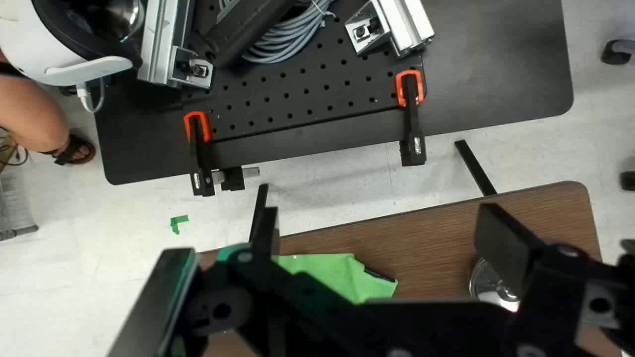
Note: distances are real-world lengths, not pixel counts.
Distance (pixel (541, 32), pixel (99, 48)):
0.45 metres
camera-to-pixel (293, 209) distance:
1.20 metres
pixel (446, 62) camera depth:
0.41 metres
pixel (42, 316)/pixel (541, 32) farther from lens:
Pixel (42, 316)
